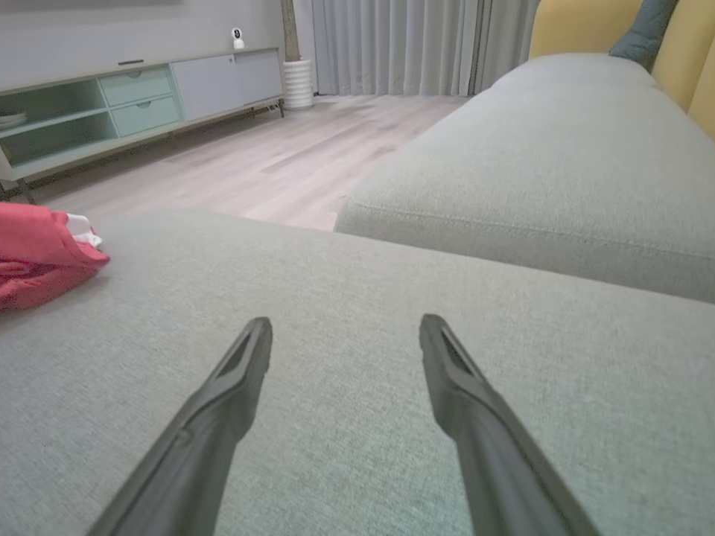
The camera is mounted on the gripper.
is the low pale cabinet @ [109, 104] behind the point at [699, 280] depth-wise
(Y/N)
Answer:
Y.
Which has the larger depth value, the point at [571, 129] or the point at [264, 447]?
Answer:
The point at [571, 129], by depth.
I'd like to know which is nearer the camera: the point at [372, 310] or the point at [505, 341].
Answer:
the point at [505, 341]
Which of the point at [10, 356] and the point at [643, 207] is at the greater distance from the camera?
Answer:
the point at [643, 207]
